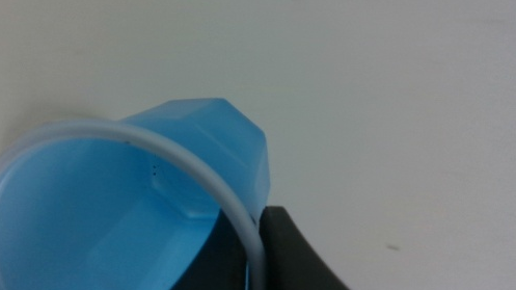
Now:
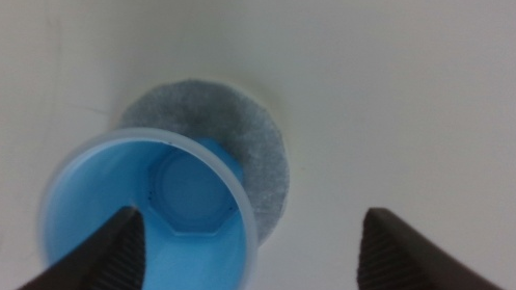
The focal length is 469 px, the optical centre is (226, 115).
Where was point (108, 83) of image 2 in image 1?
[2, 127]
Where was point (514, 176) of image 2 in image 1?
[312, 131]
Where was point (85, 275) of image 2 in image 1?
on the gripper
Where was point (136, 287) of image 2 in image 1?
on the gripper
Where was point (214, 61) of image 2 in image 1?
[72, 94]
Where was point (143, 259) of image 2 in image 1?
on the gripper
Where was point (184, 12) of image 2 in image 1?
[44, 63]
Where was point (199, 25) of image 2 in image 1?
[56, 70]
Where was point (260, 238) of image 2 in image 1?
hidden
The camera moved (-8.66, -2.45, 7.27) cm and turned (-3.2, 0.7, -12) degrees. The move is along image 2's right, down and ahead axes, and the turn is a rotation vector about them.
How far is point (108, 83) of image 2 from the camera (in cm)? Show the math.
Same point in image 1: (2, 127)
Lens distortion: small
Corrected for the turn = (2, 127) rotated by (3.2, -0.7, 12) degrees = (-1, 53)
Disparity in x = -1 − 108 = -109 px
Pixels from centre = -1 − 226 = -227 px
Depth = (focal length × move right − pixels from centre × move ahead) ÷ disparity = (469 × (-8.66) − (-227) × 7.27) ÷ (-109) = (-4061.54 − (-1650.29)) ÷ (-109) = -2411.25 ÷ (-109) = 22.1 cm
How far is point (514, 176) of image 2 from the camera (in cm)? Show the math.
Same point in image 1: (312, 131)
Lens distortion: small
Corrected for the turn = (312, 131) rotated by (3.2, -0.7, 12) degrees = (304, 122)
Disparity in x = 304 − 514 = -210 px
Pixels from centre = 304 − 226 = 78 px
Depth = (focal length × move right − pixels from centre × move ahead) ÷ disparity = (469 × (-8.66) − 78 × 7.27) ÷ (-210) = (-4061.54 − 567.06) ÷ (-210) = -4628.6 ÷ (-210) = 22.0 cm
